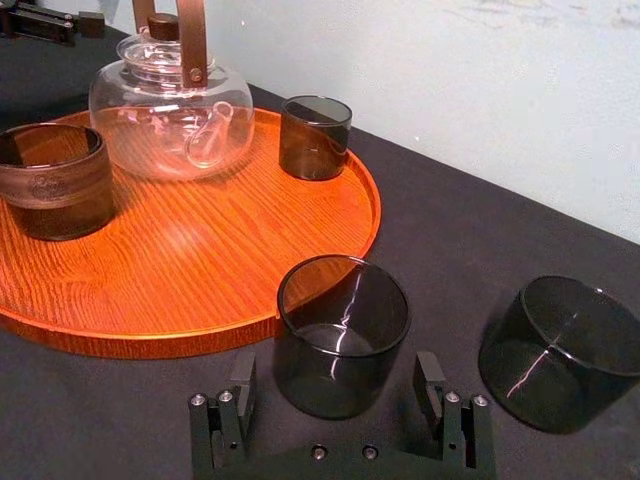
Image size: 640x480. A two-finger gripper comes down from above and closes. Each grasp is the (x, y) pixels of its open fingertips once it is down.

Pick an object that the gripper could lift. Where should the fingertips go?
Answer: [[256, 314], [417, 357]]

